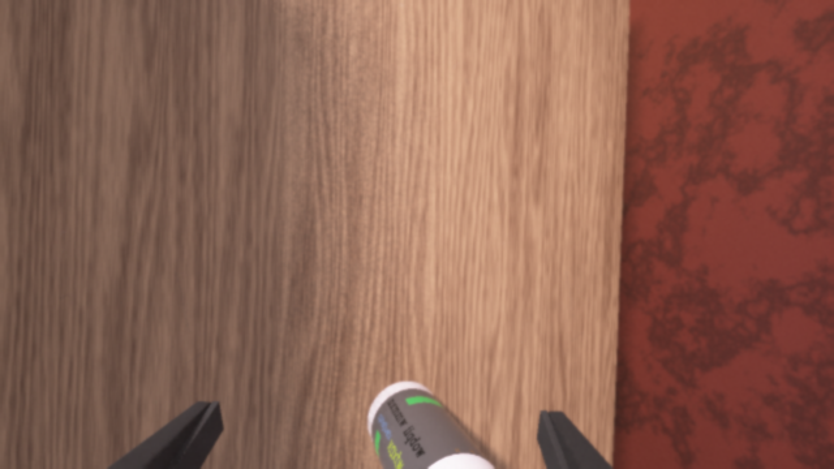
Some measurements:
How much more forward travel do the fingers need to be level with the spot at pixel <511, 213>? About 262 millimeters.
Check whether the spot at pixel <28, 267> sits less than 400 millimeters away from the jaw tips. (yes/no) Yes.
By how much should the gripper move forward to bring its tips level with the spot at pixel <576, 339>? About 247 millimeters.
